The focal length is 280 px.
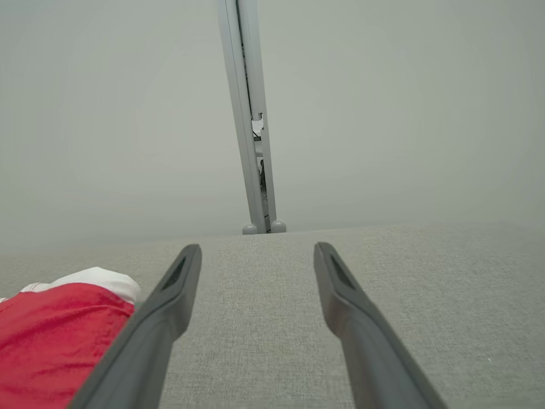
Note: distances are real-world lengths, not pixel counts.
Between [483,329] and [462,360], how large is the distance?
1.67 inches

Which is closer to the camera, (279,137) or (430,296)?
(430,296)

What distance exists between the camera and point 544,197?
65.8 cm

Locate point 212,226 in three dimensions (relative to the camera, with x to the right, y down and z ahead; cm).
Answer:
(-15.9, 5.9, 72.4)

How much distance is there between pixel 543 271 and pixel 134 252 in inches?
19.50

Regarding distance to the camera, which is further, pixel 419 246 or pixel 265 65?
pixel 265 65

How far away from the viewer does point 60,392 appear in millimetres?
168

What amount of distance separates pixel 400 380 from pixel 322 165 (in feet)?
2.031

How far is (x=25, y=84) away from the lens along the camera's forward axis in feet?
1.939

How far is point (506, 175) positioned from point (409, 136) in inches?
9.43

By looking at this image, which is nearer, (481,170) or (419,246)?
(419,246)

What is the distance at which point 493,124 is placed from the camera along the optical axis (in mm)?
604

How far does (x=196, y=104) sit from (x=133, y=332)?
60.6cm

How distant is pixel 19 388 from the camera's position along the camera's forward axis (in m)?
0.162

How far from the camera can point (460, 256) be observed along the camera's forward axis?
325 mm

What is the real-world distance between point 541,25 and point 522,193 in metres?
0.335

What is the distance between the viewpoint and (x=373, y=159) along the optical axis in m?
0.645

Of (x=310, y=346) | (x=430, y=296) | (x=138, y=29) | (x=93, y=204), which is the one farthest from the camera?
(x=93, y=204)

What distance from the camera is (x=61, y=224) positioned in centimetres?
73.4

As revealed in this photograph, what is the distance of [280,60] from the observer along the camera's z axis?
1.885 feet

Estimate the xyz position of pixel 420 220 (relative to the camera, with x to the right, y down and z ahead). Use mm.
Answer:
(354, 39, 697)

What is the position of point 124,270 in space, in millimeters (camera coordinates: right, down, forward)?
(-194, 85, 347)

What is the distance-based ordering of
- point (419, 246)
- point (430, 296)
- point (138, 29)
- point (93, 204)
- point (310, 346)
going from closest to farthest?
point (310, 346)
point (430, 296)
point (419, 246)
point (138, 29)
point (93, 204)
